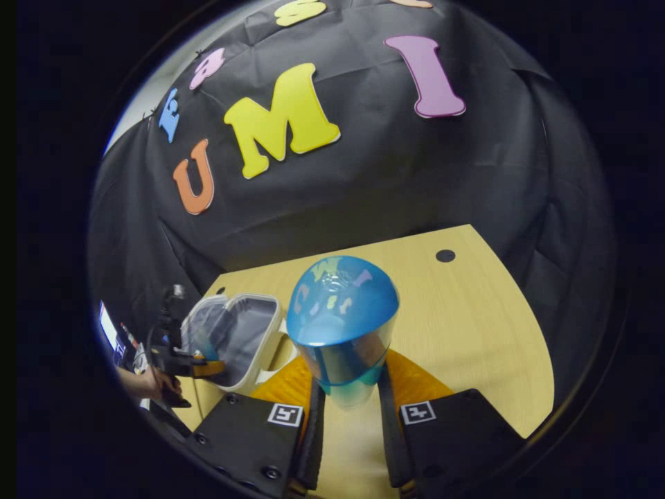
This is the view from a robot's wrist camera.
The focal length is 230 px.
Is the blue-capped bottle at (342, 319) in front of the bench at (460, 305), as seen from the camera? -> Yep
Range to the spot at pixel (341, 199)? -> About 67.9 cm.
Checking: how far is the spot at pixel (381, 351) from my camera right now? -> Looks like 7.9 cm.
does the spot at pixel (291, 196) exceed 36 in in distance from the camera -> Nope
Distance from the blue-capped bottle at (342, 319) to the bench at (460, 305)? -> About 44.1 cm.
